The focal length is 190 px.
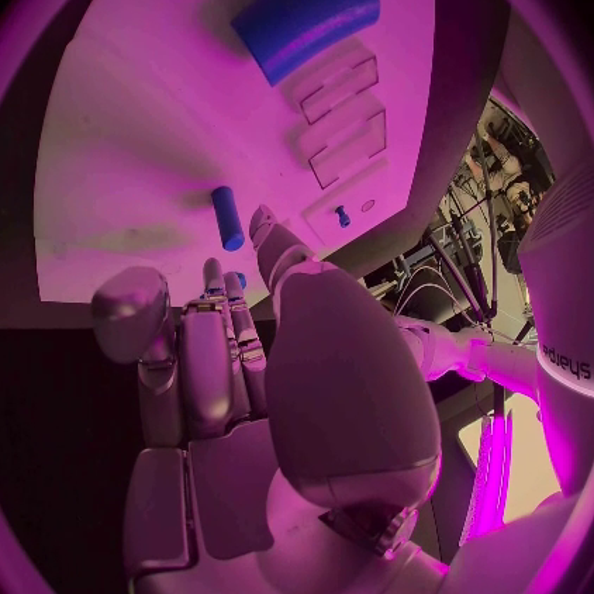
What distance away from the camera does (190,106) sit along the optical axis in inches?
2.98

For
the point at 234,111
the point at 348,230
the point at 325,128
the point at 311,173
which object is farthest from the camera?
the point at 348,230

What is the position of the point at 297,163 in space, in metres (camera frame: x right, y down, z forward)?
(0.002, -0.092, 0.150)

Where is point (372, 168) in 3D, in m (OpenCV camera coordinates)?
(0.084, -0.114, 0.185)

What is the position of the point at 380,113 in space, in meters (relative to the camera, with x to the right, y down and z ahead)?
(0.062, -0.107, 0.107)

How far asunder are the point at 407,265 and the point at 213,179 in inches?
56.13

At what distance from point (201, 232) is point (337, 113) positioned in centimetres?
14.3

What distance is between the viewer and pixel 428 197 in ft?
1.046

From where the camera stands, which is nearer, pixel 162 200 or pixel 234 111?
pixel 234 111

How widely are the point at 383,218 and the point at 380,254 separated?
229 millimetres

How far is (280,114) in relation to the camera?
10.6 centimetres

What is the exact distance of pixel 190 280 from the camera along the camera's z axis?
224mm

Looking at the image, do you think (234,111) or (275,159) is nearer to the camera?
(234,111)

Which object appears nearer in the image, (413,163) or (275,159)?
(275,159)

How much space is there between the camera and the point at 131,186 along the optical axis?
3.55 inches

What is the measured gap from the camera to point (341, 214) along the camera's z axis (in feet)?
0.722

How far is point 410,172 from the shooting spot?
219 mm

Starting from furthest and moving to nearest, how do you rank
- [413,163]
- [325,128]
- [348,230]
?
[348,230], [413,163], [325,128]

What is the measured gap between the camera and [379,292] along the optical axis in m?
1.591

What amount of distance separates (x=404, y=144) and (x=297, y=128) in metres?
0.133

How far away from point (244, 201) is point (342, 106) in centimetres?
10.4

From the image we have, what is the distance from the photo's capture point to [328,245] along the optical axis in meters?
0.321

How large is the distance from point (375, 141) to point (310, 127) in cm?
5.9
